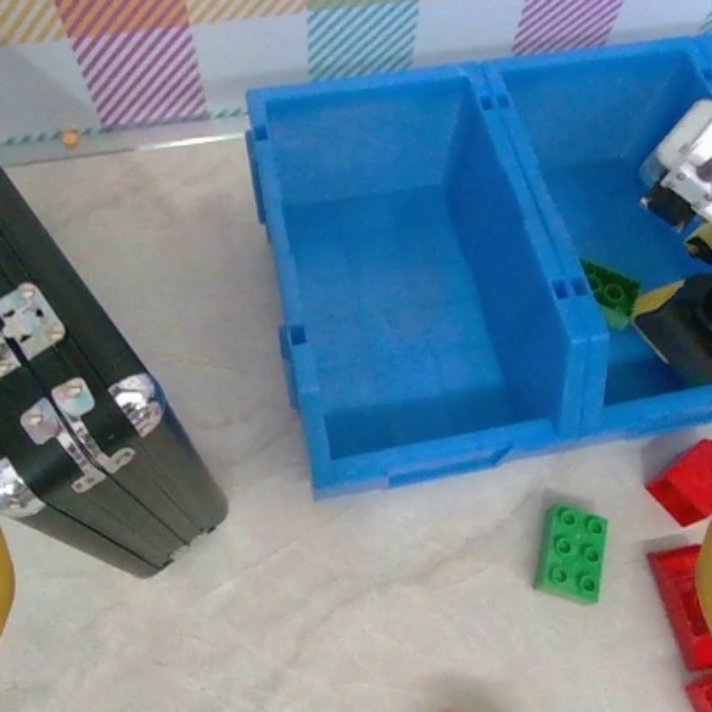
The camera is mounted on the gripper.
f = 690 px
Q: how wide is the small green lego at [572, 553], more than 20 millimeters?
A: yes
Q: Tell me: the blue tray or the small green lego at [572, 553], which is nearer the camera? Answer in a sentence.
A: It looks like the small green lego is nearer.
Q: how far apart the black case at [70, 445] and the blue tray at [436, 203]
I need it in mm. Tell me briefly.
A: Looks like 362 millimeters.
